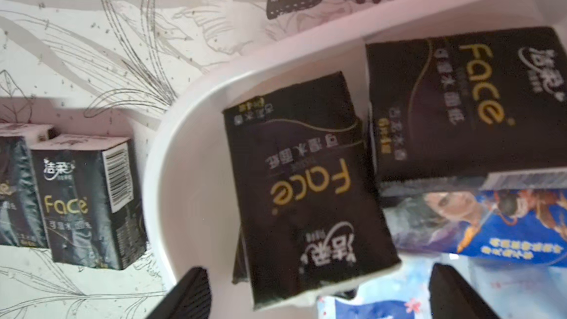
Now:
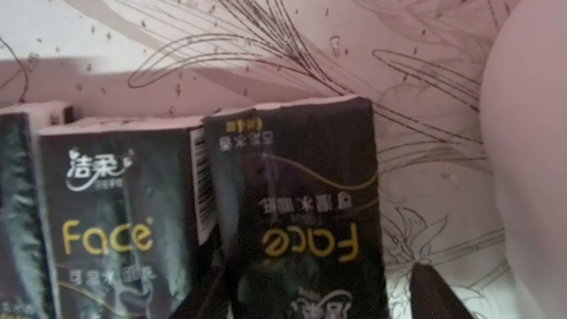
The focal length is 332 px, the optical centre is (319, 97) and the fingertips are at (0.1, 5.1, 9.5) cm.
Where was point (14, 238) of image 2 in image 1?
[22, 201]
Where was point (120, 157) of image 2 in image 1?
[69, 163]
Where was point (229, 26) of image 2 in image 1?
[135, 84]
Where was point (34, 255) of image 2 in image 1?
[33, 211]
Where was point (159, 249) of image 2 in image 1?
[91, 213]
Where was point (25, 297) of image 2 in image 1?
[31, 232]
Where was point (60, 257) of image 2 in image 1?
[45, 213]
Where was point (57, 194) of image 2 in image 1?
[41, 180]
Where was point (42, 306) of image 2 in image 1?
[39, 238]
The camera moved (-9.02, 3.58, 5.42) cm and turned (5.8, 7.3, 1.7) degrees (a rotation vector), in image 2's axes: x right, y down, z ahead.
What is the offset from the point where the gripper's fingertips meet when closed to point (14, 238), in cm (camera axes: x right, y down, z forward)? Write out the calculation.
Same point in image 1: (22, 201)
Lens distortion: small
Without the rotation = (22, 201) rotated by (-5.8, -7.3, -1.7) degrees = (-76, 269)
Parallax in x = -76 - 14 = -90 px
Pixels from centre = -76 - 319 = -395 px
Depth = (focal length · move right - pixels from centre · move ahead) / parallax = (332 · (-9.02) - (-395) · 5.42) / (-90) = (-2994.64 - (-2140.9)) / (-90) = -853.74 / (-90) = 9.5 cm
Right of the camera ≈ -8.8 cm
Down from the camera ≈ 3.8 cm
From the fingertips = (right, down, depth) - fingertips = (-8.8, 3.8, 9.5) - (0.1, 5.1, 9.5) = (-8.9, -1.3, 0.0) cm
Would the fingertips close on that exact spot? no
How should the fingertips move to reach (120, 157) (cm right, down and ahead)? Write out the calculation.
Same point in image 1: (69, 163)
Lens distortion: small
Without the rotation = (69, 163) rotated by (-5.8, -7.3, -1.7) degrees = (-11, 218)
Parallax in x = -11 - 120 = -131 px
Pixels from centre = -11 - 319 = -330 px
Depth = (focal length · move right - pixels from centre · move ahead) / parallax = (332 · (-9.02) - (-330) · 5.42) / (-131) = (-2994.64 - (-1788.6)) / (-131) = -1206.04 / (-131) = 9.2 cm
Right of the camera = (x - centre x) · depth / focal length = (120 - 319) · 9.2 / 332 = -5.5 cm
Down from the camera = (y - centre y) · depth / focal length = (157 - 97) · 9.2 / 332 = 1.7 cm
From the fingertips = (right, down, depth) - fingertips = (-5.5, 1.7, 9.2) - (0.1, 5.1, 9.5) = (-5.6, -3.4, -0.3) cm
Would the fingertips close on that exact spot? no
